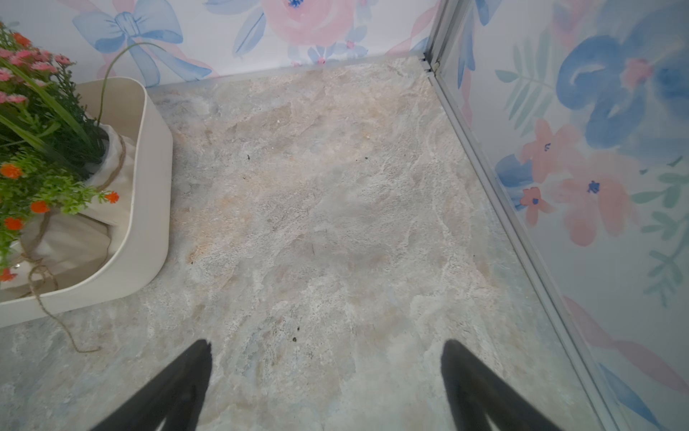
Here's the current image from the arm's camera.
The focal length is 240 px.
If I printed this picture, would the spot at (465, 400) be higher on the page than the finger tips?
no
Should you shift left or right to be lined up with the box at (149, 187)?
left
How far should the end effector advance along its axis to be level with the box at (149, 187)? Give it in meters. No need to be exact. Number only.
0.20
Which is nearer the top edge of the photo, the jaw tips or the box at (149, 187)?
the box at (149, 187)
